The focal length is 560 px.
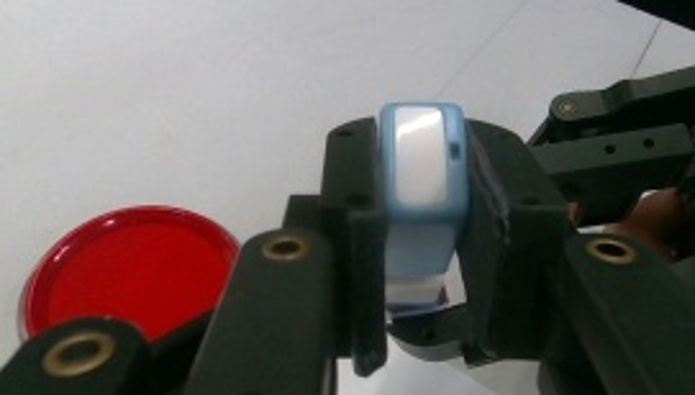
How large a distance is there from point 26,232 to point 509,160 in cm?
20.5

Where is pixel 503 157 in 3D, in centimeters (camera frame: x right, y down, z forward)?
(2.8, -0.7, 9.9)

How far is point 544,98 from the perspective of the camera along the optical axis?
33.6cm

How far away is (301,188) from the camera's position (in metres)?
0.262

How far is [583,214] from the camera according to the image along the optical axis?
0.535 feet

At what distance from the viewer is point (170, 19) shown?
1.118 feet

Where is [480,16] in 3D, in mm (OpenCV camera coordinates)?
(94, -127, 391)

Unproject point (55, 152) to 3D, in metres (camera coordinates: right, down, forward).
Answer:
(-0.132, -0.020, 0.258)

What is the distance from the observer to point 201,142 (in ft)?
0.902

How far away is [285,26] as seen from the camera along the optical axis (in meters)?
0.352

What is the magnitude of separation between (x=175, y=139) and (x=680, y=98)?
0.704 ft

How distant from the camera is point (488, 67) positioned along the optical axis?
1.153 feet

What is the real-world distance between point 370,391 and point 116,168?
0.497 ft

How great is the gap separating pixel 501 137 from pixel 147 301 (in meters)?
0.146

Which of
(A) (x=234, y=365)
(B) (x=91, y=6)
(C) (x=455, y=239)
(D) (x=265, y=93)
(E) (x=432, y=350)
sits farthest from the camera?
(B) (x=91, y=6)

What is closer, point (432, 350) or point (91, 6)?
point (432, 350)

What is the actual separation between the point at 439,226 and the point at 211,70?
0.793 feet

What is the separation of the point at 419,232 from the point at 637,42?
36.9 cm

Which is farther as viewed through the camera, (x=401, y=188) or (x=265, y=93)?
(x=265, y=93)

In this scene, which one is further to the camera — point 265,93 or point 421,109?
point 265,93

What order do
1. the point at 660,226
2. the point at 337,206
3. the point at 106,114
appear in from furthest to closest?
the point at 106,114 > the point at 660,226 > the point at 337,206

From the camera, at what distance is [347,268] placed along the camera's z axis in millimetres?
87

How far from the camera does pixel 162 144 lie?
0.888ft
